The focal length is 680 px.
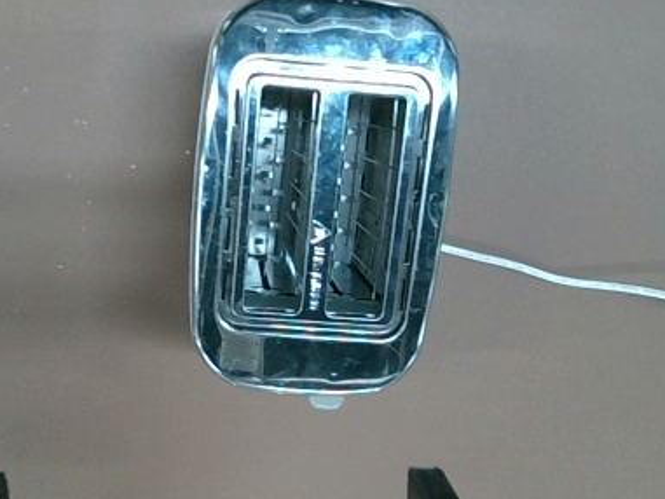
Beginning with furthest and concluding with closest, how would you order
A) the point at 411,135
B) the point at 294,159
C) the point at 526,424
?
the point at 526,424
the point at 294,159
the point at 411,135

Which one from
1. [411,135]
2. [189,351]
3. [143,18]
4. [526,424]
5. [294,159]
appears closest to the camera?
[411,135]

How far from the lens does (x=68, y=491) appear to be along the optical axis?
613 mm

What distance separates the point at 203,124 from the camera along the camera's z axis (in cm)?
39.4

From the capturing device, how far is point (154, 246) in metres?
0.579

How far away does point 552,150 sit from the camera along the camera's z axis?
0.615 m

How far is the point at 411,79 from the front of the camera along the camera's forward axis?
406 millimetres

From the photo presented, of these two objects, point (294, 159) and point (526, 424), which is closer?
point (294, 159)

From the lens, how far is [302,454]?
64.0 centimetres

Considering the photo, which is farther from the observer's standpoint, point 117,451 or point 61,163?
point 117,451

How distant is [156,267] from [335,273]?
171mm

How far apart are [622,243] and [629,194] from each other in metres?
0.044

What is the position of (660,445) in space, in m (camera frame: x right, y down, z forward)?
(0.314, 0.189, 0.691)

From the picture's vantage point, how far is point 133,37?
0.542 m

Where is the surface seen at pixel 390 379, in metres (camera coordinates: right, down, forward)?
(0.036, 0.083, 0.443)

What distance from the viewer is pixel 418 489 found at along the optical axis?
0.169 meters

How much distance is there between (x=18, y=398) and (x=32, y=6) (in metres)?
0.344

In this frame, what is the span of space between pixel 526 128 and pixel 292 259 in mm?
271

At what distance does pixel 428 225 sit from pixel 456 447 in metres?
0.312

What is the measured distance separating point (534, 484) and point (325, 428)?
214 mm

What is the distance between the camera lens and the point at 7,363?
0.579 metres

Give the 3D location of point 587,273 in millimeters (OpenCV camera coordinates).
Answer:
(230, 21, 643)

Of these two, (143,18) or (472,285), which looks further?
(472,285)
